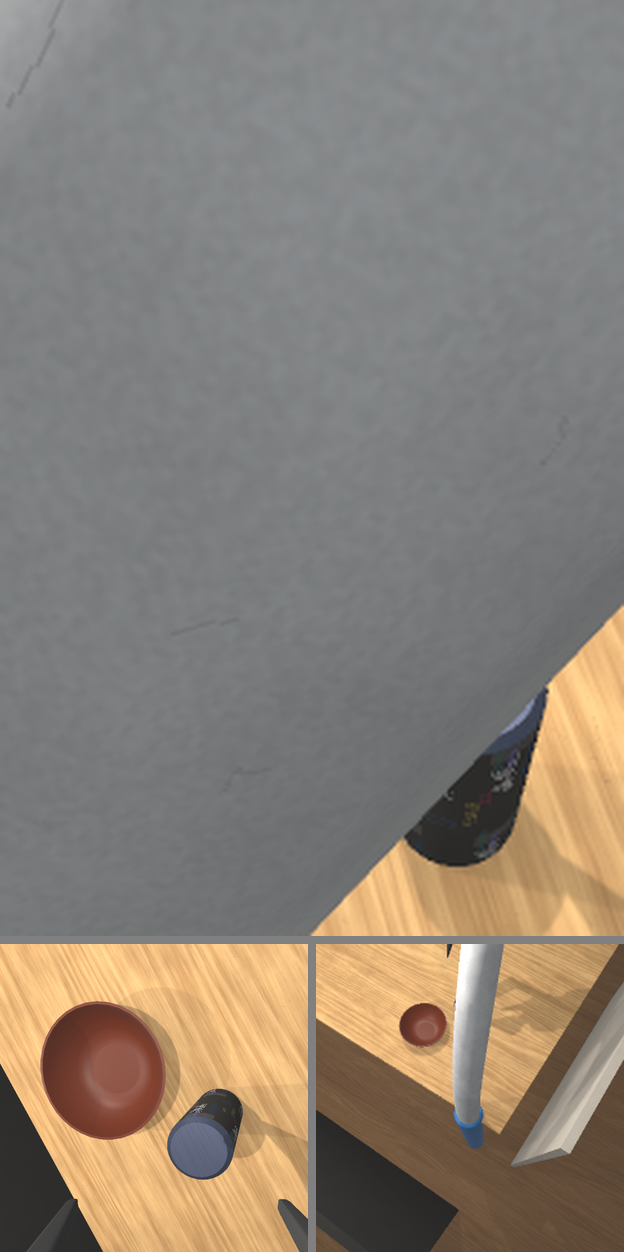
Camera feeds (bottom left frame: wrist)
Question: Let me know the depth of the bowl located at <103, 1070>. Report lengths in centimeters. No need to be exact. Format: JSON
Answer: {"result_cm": 41}

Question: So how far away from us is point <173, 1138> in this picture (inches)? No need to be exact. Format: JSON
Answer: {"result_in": 10}

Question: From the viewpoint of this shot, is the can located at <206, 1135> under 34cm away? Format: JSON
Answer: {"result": true}

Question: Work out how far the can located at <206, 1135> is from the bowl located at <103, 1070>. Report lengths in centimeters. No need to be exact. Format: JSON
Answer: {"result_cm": 20}

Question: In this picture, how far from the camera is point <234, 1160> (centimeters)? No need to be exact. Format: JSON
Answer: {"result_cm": 38}

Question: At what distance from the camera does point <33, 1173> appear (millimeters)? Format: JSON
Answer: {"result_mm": 880}

